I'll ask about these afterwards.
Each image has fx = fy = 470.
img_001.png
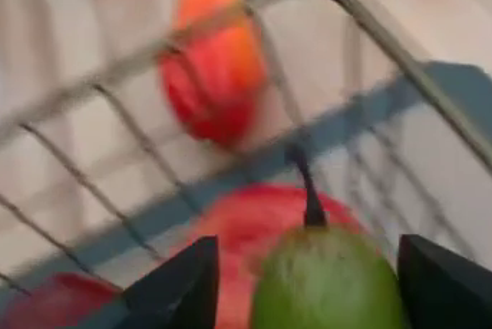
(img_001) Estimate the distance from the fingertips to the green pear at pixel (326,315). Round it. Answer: 3 cm.
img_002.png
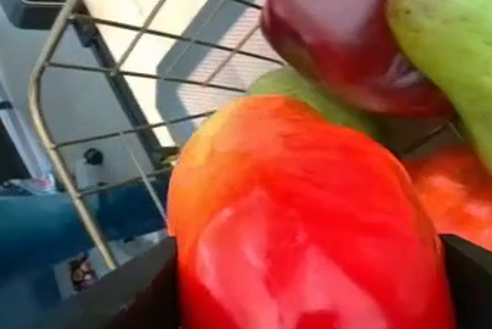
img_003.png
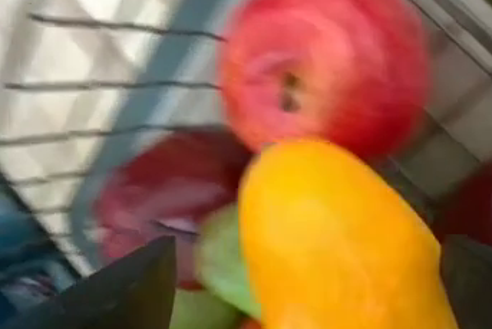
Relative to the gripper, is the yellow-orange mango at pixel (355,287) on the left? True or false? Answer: False.
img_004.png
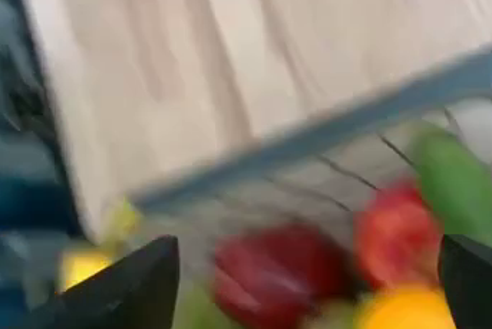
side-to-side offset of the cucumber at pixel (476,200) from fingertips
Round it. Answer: Right by 8 cm.
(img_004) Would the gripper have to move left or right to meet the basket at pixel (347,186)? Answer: Right.
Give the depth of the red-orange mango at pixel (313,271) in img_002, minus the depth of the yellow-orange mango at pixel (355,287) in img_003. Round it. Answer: -4 cm.
